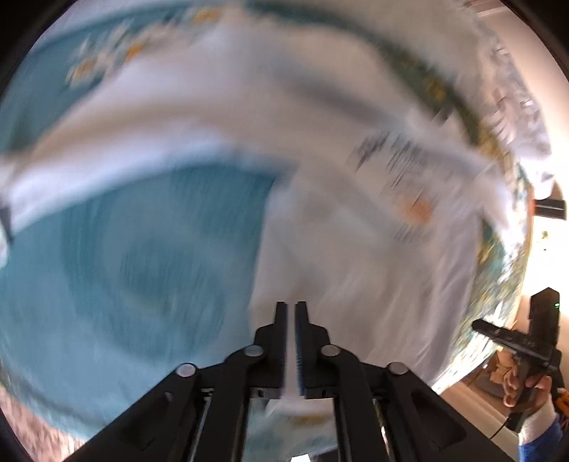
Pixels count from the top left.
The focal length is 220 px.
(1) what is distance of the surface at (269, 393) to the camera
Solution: ~6.7 centimeters
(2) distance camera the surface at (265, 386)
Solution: ~6.6 centimeters
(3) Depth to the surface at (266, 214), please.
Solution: ~19.1 centimeters
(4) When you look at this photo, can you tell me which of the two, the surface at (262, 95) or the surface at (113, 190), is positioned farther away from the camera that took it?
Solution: The surface at (262, 95)
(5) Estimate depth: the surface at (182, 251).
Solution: ~16.6 centimeters
